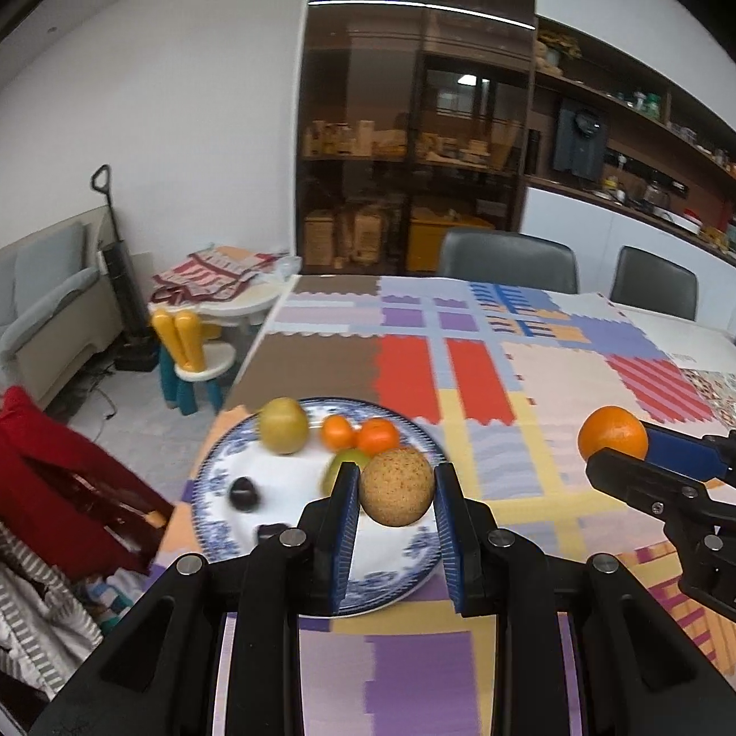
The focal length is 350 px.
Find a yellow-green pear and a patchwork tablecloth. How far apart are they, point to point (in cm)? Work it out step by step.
Yellow-green pear: at (283, 425), depth ≈ 27.6 cm
Patchwork tablecloth: at (548, 397), depth ≈ 40.4 cm
Difference across the image ≈ 28.2 cm
Depth difference = 40.4 − 27.6 = 12.8 cm
Straight-line distance = √(difference across the image² + depth difference²) = √(28.2² + 12.8²) = 31.0 cm
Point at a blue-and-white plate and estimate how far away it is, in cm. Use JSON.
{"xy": [214, 470], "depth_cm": 26.0}
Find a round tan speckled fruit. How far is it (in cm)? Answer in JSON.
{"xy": [396, 486], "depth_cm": 10.6}
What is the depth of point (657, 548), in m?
0.23
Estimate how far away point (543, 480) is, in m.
0.30
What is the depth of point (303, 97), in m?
0.89
